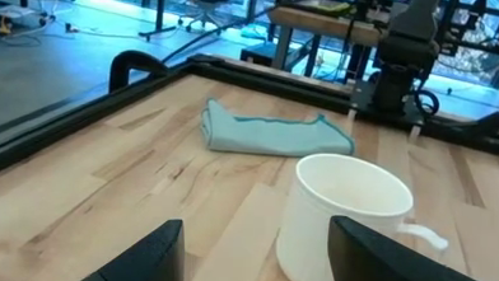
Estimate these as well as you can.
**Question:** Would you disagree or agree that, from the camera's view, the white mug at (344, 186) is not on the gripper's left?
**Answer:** Agree.

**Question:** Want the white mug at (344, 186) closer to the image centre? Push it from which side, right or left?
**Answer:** Right.

